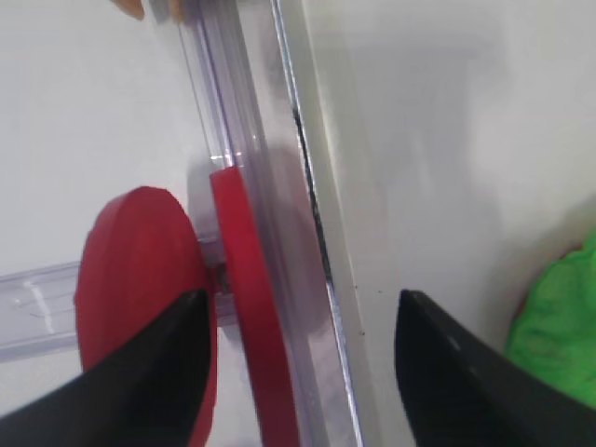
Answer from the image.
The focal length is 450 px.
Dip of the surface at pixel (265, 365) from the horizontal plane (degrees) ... 2
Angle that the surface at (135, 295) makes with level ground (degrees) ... 89
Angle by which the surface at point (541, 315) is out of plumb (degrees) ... 90
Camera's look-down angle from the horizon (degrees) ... 77
